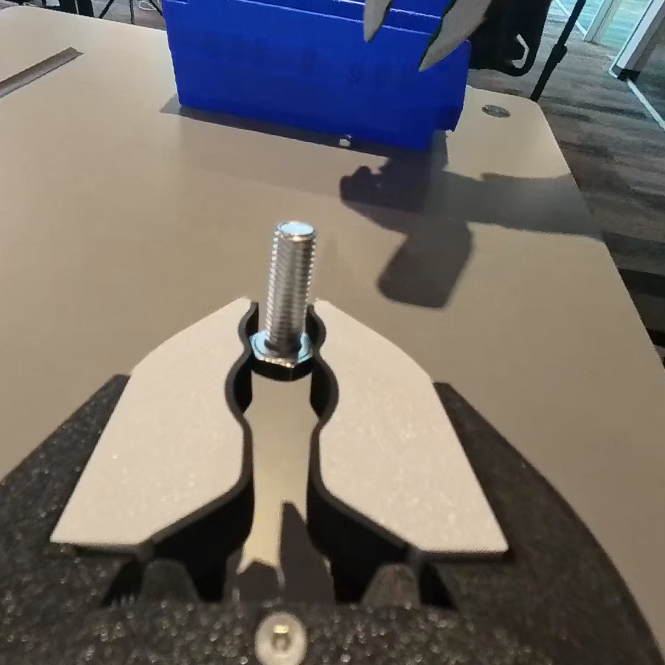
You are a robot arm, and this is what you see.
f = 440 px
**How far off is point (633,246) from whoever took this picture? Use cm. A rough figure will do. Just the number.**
192

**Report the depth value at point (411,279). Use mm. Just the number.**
322

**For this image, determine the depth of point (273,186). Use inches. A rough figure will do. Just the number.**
15

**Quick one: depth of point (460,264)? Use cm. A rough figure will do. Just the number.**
34

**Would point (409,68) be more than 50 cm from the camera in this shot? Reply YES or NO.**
NO

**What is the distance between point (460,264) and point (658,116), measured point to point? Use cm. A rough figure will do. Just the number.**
367

